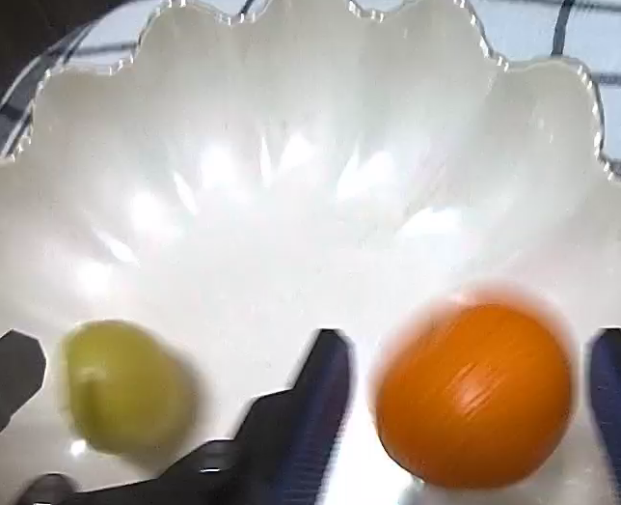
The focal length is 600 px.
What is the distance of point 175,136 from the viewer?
0.863 feet

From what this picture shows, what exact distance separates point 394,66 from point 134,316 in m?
0.152

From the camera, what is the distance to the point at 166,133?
10.32 inches

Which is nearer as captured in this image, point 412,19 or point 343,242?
point 412,19

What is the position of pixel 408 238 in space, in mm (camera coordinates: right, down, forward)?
(39, -5, 232)

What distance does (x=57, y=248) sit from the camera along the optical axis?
0.253m

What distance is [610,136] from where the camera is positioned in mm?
232

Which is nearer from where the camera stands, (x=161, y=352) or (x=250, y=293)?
(x=161, y=352)

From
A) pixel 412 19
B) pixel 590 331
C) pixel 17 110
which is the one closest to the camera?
pixel 590 331

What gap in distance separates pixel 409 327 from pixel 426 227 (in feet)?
0.136

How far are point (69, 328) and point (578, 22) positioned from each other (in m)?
0.286

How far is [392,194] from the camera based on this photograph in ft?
0.789

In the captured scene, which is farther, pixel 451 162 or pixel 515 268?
pixel 451 162

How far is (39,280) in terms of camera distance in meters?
0.248

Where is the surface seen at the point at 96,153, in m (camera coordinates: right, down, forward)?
(-0.099, -0.041, 0.257)

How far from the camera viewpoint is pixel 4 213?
0.239 meters

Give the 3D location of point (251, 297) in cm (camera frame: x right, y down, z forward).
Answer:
(-2.4, 1.8, 24.1)

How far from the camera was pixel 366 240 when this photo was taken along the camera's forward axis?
238 mm

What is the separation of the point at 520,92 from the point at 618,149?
0.069 m

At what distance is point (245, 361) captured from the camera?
8.99 inches

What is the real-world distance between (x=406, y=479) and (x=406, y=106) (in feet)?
0.470

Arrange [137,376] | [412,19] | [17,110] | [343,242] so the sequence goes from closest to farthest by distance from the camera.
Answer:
[137,376], [412,19], [343,242], [17,110]
